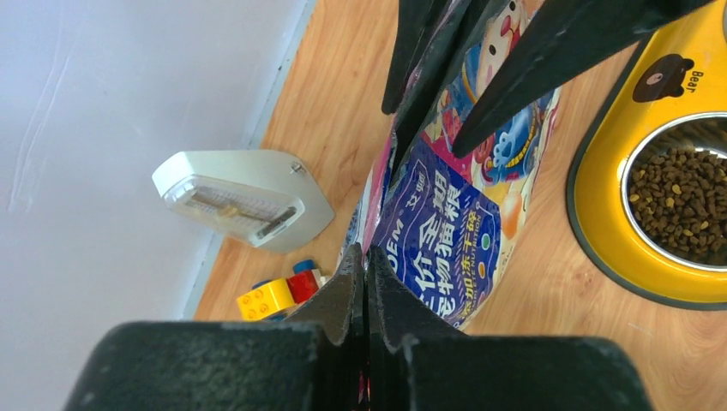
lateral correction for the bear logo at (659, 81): right
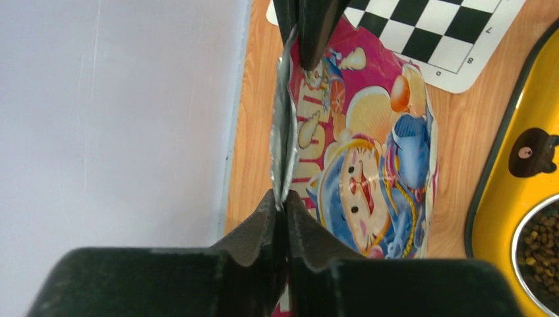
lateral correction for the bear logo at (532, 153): right
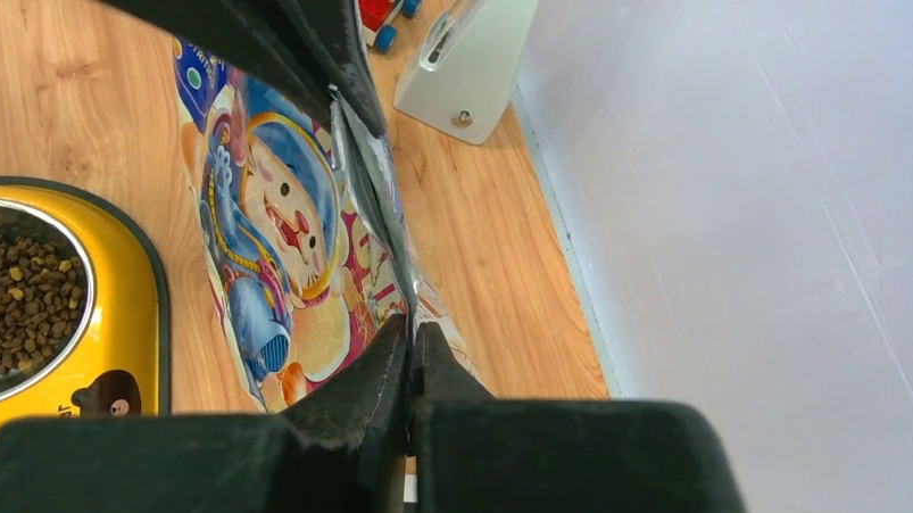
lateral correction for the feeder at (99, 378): left
